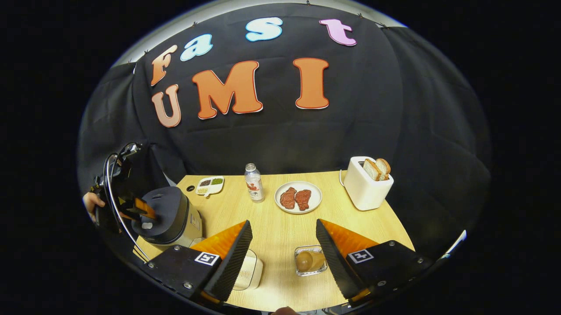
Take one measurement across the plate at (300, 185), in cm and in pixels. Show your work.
Real span ≈ 20.4 cm
Edges: (274, 197), (321, 197)
Span in pixels = 321 - 274 = 47 px
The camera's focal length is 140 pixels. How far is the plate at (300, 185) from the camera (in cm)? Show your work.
Distance from the camera = focal length * real span / span in pixels = 140 * 20.4 / 47 = 60.8 cm
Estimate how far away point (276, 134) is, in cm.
69.4
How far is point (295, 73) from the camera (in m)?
0.528
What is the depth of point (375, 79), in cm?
49.6
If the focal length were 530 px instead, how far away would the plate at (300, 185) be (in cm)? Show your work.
Distance from the camera = focal length * real span / span in pixels = 530 * 20.4 / 47 = 230.0 cm
